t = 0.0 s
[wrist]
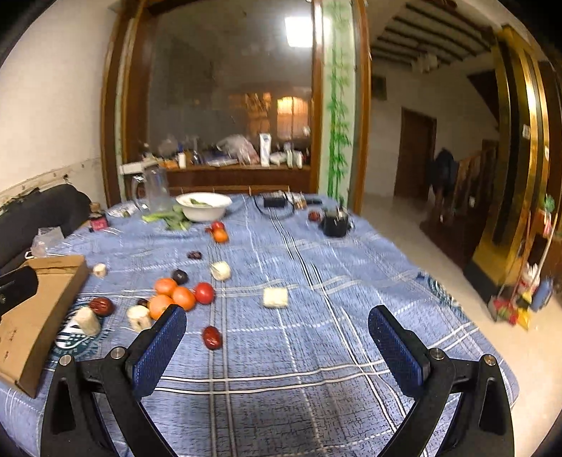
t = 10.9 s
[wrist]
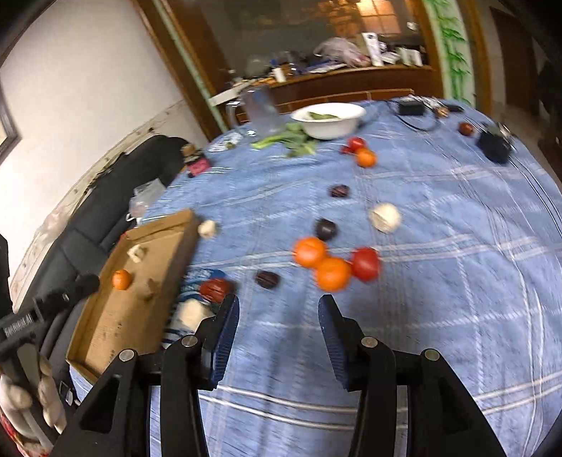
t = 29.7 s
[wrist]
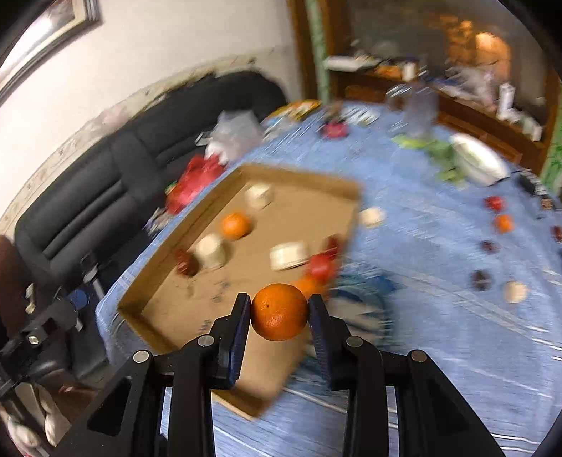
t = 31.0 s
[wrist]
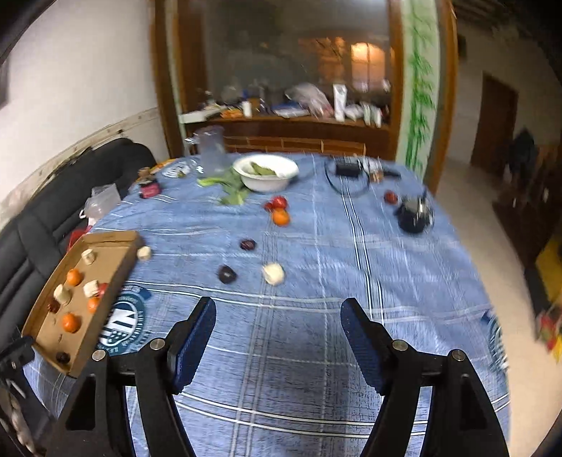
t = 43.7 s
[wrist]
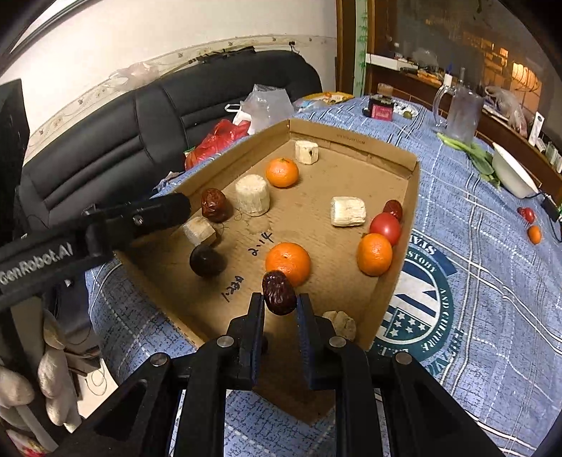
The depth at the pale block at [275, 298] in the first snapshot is 278 millimeters.
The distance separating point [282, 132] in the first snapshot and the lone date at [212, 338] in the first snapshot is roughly 1201 millimeters.
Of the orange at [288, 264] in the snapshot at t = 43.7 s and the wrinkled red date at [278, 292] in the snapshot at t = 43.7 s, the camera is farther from the orange.
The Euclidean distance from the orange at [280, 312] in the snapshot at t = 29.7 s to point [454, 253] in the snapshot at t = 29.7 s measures 269 millimeters.
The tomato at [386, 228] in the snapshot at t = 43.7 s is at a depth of 175 millimeters.
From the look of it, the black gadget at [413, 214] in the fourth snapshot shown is 360 millimeters from the camera.
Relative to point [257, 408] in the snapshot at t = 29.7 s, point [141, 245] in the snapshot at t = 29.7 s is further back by 698 millimeters.
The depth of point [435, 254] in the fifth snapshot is 185 millimeters.
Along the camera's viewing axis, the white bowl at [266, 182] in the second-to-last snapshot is 485 millimeters out.
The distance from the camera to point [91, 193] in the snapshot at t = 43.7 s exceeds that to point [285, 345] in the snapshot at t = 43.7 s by 572 millimeters.
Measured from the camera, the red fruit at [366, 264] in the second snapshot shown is 183 millimeters away.
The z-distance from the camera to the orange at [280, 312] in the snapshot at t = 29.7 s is 102 millimeters.
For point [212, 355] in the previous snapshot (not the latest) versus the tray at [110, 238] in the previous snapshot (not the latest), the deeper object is the tray at [110, 238] in the previous snapshot (not the latest).
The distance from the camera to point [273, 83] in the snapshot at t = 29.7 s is 1157 millimeters.
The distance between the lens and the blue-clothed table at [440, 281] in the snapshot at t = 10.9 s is 160 millimeters.
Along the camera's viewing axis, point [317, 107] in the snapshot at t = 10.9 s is 458 millimeters out.
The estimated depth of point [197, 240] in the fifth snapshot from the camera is 177 millimeters.
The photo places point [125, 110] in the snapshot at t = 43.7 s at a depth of 693 millimeters.
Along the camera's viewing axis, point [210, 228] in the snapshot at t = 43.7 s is 181 millimeters out.
